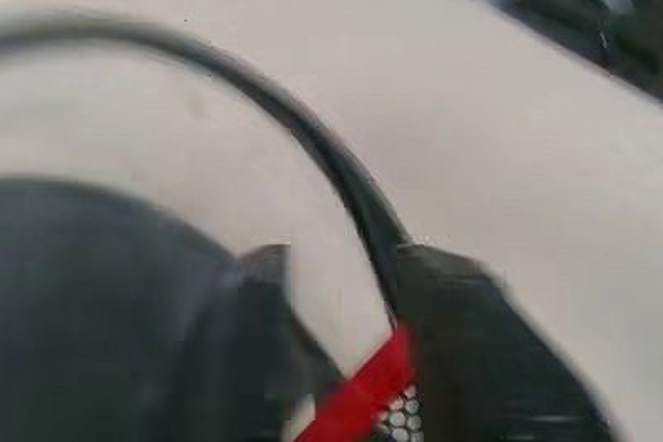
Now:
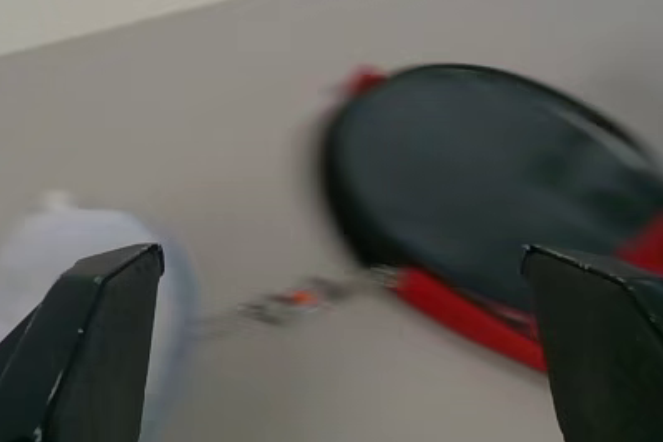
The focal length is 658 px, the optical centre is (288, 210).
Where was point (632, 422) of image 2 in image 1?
on the gripper
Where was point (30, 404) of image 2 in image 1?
on the gripper
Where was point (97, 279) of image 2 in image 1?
on the gripper
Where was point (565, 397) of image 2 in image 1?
on the gripper
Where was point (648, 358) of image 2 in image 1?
on the gripper
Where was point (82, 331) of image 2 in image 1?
on the gripper
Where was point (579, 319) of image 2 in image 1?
on the gripper
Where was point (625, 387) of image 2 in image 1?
on the gripper
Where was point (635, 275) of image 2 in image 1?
on the gripper
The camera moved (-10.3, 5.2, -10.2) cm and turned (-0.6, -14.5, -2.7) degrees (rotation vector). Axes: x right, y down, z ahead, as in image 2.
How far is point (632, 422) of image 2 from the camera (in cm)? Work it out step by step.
Same point in image 1: it moves with the camera, so can't triangulate
Depth by eye ≈ 7.3 cm
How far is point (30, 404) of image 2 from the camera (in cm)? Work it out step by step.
Same point in image 1: it moves with the camera, so can't triangulate
Depth by eye ≈ 6.2 cm
